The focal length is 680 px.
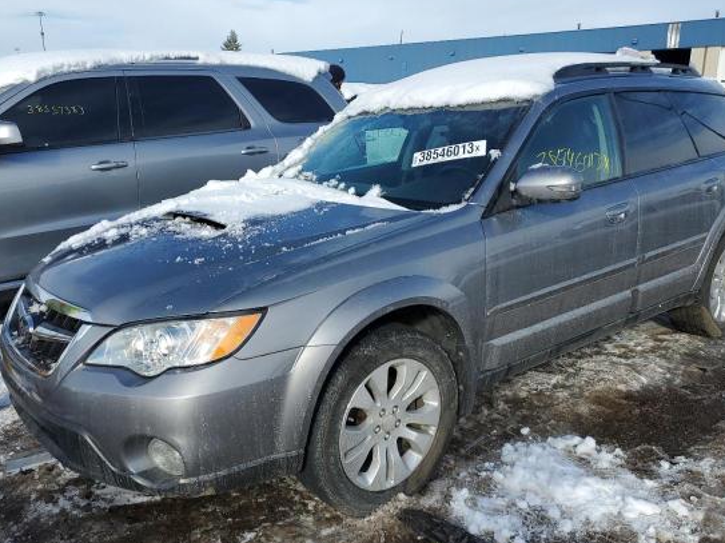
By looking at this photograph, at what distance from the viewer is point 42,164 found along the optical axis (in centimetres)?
461

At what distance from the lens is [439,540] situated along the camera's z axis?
2.52 metres

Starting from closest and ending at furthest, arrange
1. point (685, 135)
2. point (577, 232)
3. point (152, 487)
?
1. point (152, 487)
2. point (577, 232)
3. point (685, 135)

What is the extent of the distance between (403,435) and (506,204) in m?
1.11

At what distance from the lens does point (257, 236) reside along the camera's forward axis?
270 centimetres

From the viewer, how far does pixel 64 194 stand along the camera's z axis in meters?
4.68

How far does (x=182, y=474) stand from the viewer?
224 cm

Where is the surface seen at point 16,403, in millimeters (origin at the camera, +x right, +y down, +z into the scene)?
(-1380, 527, 2686)

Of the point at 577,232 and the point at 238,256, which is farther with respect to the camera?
the point at 577,232

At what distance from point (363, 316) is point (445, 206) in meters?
0.77

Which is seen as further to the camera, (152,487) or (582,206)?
(582,206)

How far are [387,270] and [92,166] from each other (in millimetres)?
3100

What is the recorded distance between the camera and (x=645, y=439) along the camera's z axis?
330cm

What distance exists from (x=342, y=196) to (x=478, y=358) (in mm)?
983

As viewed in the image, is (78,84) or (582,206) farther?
(78,84)

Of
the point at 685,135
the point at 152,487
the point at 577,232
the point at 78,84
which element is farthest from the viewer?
the point at 78,84

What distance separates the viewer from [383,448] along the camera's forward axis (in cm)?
266

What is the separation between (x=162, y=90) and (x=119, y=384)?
12.0ft

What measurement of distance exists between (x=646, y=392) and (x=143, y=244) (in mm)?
2854

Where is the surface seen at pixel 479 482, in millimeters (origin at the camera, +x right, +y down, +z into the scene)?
(505, 907, 2896)

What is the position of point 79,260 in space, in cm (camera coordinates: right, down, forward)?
(-116, -4, 277)

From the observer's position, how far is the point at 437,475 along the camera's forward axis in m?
2.95

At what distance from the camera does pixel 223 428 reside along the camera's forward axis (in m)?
2.21
